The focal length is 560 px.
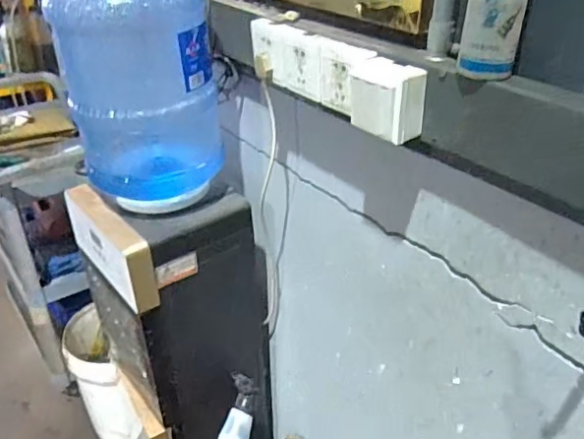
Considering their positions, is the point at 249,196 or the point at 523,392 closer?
the point at 523,392

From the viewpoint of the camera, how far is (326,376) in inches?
48.17

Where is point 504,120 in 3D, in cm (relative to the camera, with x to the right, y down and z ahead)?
(23.6, -11.0, 62.4)

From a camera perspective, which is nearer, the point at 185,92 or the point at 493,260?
the point at 493,260

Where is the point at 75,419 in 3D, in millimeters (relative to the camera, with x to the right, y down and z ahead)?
(-728, 671, 1887)

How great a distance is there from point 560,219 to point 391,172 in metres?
0.266

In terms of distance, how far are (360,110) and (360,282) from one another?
379 mm

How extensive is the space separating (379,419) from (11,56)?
6.864 feet

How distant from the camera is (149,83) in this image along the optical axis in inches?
36.53

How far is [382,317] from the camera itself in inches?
38.94

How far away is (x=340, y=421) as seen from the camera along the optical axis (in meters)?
1.250

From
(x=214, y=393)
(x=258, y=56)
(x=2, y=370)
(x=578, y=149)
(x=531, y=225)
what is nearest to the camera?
(x=578, y=149)

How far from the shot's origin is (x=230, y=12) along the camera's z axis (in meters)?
1.048

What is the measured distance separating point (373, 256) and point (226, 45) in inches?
19.47

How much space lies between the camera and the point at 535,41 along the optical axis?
0.627 meters

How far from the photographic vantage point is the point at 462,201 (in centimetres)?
74.8

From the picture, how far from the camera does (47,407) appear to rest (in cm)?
193.2

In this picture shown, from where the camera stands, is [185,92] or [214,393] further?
[214,393]

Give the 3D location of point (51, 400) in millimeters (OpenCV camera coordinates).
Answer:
(-836, 628, 1955)

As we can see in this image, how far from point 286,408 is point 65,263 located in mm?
872

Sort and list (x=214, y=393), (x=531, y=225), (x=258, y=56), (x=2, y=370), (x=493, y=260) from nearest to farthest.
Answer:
(x=531, y=225), (x=493, y=260), (x=258, y=56), (x=214, y=393), (x=2, y=370)

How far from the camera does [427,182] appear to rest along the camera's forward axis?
0.792 meters

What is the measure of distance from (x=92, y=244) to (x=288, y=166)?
1.433 feet
